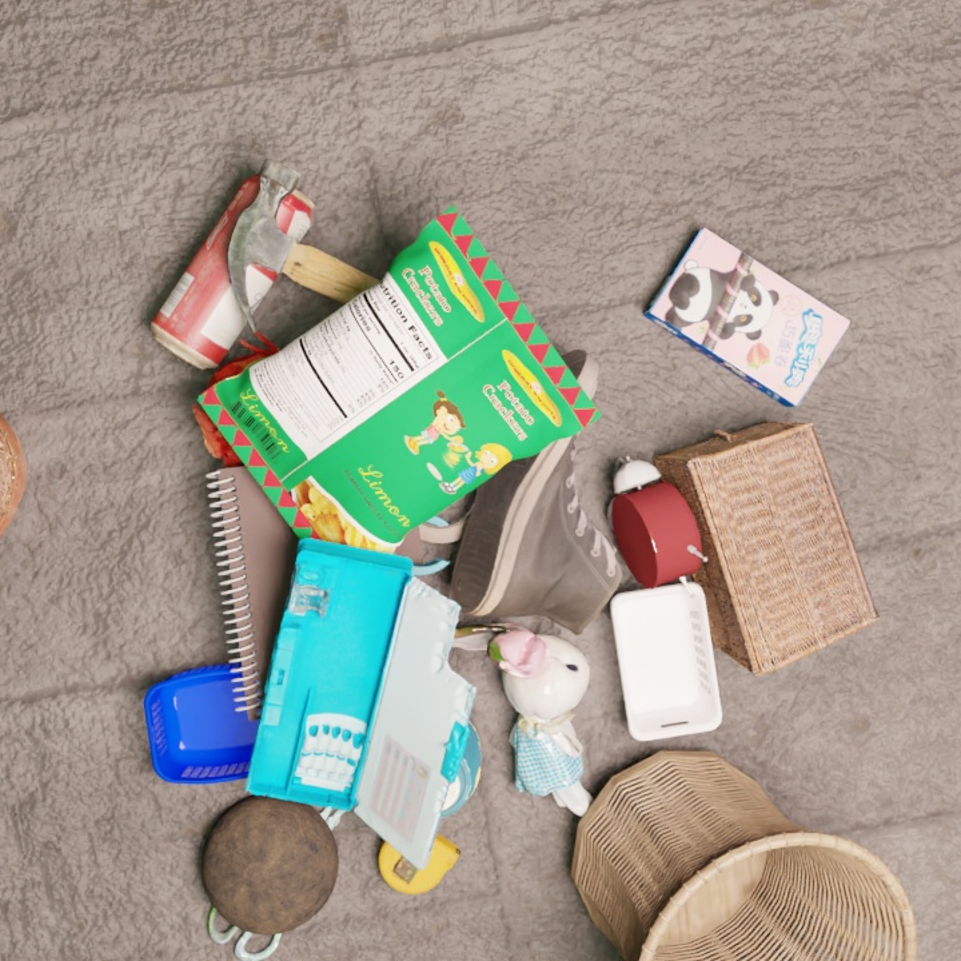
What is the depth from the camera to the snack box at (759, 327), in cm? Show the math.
Edges: (672, 268), (824, 365)
True span parallel to the image plane ≈ 15.6 cm
Span in the image = √((824 − 672)² + (365 − 268)²) = 180 px
Focal length ≈ 1220 px
Depth = focal length × true span / span in the image = 1220 × 15.6 / 180 = 105.7 cm
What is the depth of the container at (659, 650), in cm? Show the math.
Edges: (657, 586), (679, 736)
True span parallel to the image plane ≈ 13.2 cm
Span in the image = √((679 − 657)² + (736 − 586)²) = 152 px
Depth = focal length × true span / span in the image = 1220 × 13.2 / 152 = 105.9 cm
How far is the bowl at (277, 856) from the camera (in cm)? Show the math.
Edges: (268, 797), (268, 934)
True span parallel to the image plane ≈ 11.9 cm
Span in the image = 934 − 797 = 137 px
Depth = focal length × true span / span in the image = 1220 × 11.9 / 137 = 106.0 cm
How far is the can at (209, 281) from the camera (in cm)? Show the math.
Edges: (297, 174), (177, 356)
True span parallel to the image plane ≈ 18.5 cm
Span in the image = √((297 − 177)² + (356 − 174)²) = 218 px
Depth = focal length × true span / span in the image = 1220 × 18.5 / 218 = 103.5 cm
